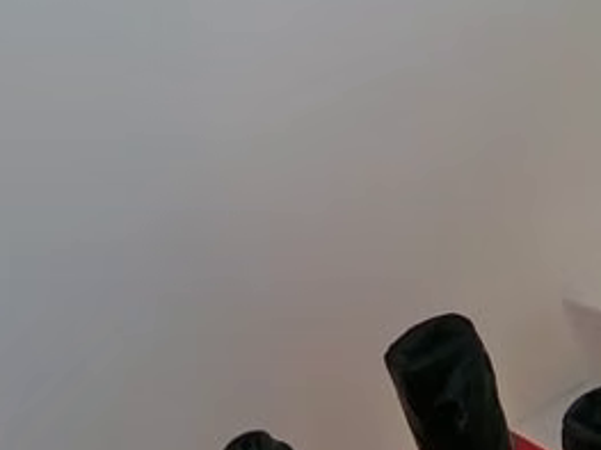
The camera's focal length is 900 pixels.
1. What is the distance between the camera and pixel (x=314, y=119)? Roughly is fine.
53 cm
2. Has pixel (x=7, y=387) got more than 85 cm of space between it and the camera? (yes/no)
no
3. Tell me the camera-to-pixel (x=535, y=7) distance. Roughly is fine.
57 cm
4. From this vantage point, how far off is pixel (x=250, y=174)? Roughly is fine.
52 cm
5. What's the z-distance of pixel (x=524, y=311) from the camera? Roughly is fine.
60 cm
